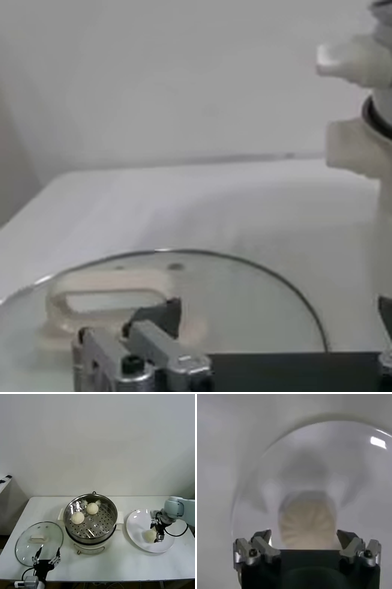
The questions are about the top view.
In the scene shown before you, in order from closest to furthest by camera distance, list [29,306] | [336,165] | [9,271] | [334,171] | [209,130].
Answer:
1. [336,165]
2. [29,306]
3. [9,271]
4. [334,171]
5. [209,130]

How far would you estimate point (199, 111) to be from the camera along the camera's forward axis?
0.676 m

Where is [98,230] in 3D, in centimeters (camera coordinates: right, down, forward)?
(-10.3, 3.7, 54.9)

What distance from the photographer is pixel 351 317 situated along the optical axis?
1.192ft

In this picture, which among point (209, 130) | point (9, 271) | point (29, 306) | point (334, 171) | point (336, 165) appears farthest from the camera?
point (209, 130)

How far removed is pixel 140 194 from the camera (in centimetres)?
62.3

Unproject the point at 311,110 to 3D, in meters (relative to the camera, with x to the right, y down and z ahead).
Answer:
(0.157, -0.116, 0.652)

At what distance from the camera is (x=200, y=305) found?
39.8 cm

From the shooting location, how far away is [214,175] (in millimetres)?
659

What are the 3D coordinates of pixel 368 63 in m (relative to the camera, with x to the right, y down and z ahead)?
(0.101, -0.077, 0.277)

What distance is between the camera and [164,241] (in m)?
0.509

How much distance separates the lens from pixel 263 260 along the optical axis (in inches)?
17.84

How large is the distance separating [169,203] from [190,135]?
14.0cm

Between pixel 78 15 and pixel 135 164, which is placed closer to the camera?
pixel 78 15

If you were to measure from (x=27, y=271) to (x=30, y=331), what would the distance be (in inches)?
3.87

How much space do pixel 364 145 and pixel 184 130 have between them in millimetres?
404

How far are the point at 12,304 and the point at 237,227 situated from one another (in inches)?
8.72

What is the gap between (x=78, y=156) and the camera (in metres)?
0.730

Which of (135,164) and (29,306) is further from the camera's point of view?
(135,164)

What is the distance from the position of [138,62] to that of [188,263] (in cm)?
32.3

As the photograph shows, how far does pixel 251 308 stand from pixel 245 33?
0.381 metres

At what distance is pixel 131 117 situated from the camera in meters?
0.695
